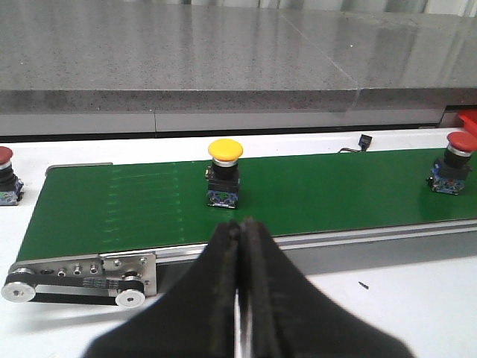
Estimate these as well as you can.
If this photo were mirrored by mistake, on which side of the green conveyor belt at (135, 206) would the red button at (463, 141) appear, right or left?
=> Left.
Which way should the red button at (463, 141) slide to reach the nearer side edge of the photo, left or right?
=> Right.
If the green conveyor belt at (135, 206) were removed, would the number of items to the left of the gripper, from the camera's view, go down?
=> Yes.
